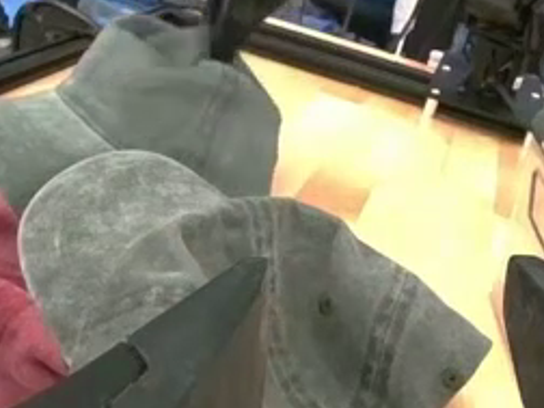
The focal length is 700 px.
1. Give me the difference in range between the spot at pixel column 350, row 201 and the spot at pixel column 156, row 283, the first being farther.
by 10.1 inches
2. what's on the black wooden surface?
the surface is actually light-coloured wood, and it has caps on it.
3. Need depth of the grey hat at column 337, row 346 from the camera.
About 12.5 inches.
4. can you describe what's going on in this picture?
a gripper is reaching over a light wooden surface with a couple of faded grey-green caps on it. there's some red fabric at the left edge, and dark equipment and clutter in the background.
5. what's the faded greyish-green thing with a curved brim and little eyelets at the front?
it's a baseball cap.
